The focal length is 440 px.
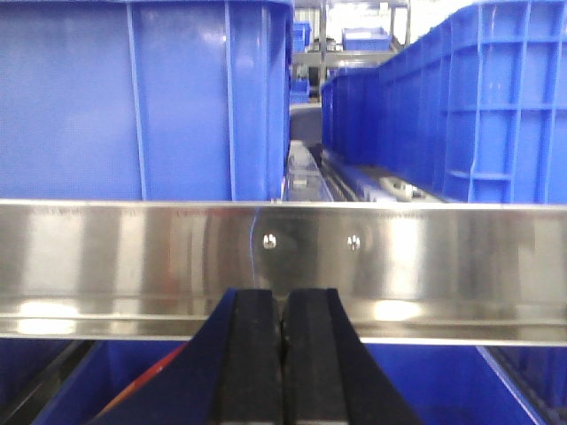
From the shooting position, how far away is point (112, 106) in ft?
0.98

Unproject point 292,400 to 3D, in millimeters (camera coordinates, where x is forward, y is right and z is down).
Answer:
(72, 3, 34)

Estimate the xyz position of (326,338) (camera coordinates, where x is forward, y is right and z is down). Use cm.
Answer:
(9.1, 1.1, 3.0)

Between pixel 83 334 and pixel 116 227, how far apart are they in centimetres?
7.8

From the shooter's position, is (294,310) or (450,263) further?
(450,263)

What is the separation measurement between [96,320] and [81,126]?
0.13 m

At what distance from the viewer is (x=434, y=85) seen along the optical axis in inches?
16.08

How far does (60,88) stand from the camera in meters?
0.30

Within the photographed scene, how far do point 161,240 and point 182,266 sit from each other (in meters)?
0.02

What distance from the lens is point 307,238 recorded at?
0.947 feet

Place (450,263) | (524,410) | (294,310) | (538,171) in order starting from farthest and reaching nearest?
1. (524,410)
2. (538,171)
3. (450,263)
4. (294,310)

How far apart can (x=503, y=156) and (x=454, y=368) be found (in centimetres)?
66.9

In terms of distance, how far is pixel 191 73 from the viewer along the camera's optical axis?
294 mm

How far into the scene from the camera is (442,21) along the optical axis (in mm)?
384

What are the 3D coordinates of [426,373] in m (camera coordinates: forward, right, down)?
(0.890, 0.308, 0.363)

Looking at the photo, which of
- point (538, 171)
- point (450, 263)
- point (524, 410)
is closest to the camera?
point (450, 263)

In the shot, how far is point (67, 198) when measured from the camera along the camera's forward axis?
1.041 ft

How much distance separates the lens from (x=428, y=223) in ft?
0.92

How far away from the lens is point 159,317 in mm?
302

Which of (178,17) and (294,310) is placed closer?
(294,310)

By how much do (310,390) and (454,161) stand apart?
0.32 m

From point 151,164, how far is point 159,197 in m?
0.03

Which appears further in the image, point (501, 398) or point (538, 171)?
point (501, 398)
